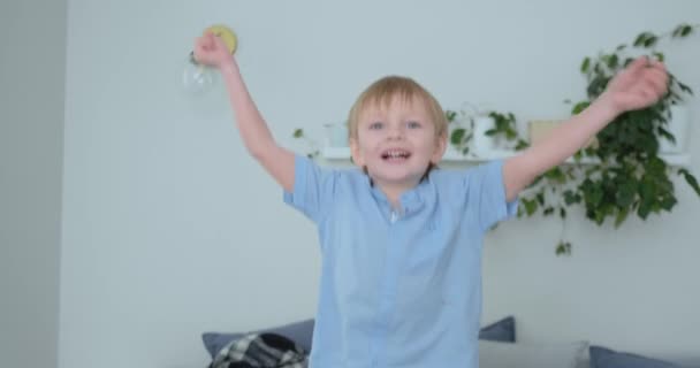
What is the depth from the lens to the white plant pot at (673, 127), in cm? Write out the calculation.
Edges: (678, 105), (673, 153)
Actual size across the view ≈ 16.4 cm
Size in pixels = sqrt((678 - 673)^2 + (153 - 105)^2) = 48 px
Focal length ≈ 660 px
Depth = focal length * actual size / size in pixels = 660 * 16.4 / 48 = 225.5 cm
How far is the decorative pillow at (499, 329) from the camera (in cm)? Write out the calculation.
Edges: (479, 330), (516, 330)
Actual size across the view ≈ 12.3 cm
Size in pixels = 516 - 479 = 37 px
Depth = focal length * actual size / size in pixels = 660 * 12.3 / 37 = 219.4 cm
